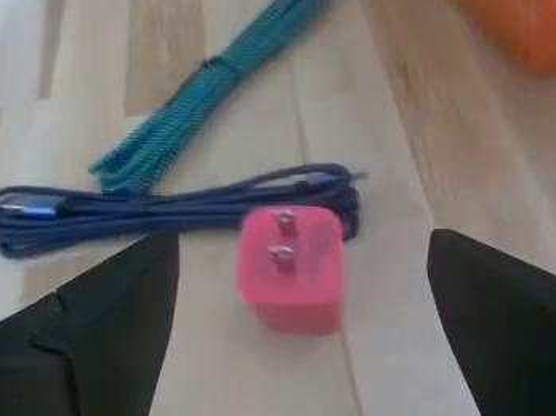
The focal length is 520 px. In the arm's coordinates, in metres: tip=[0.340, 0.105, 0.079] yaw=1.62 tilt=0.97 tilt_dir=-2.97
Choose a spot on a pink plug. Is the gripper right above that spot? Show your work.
Pink plug: pixel (292, 236)
Going straight down, the gripper lands at: (332, 357)
Gap right in the picture ~ -0.010 m
Gap up in the picture ~ 0.031 m
Picture right, in the arm's axes = (cos(yaw), sin(yaw)) = (cos(1.62), sin(1.62)) = (-0.049, 0.999)
Picture up, in the arm's axes = (-sin(yaw), cos(yaw)) = (-0.999, -0.049)
Move = gap right * picture right + gap up * picture up = -0.010 * (-0.049, 0.999) + 0.031 * (-0.999, -0.049) = (-0.030, -0.012) m
Target = tip + move = (0.340, 0.105) + (-0.030, -0.012) = (0.310, 0.093) m
Length of the move = sqrt((-0.030)**2 + (-0.012)**2) = 0.032 m
Lined up (within 0.02 m)? 0.032 >= 0.02, so no
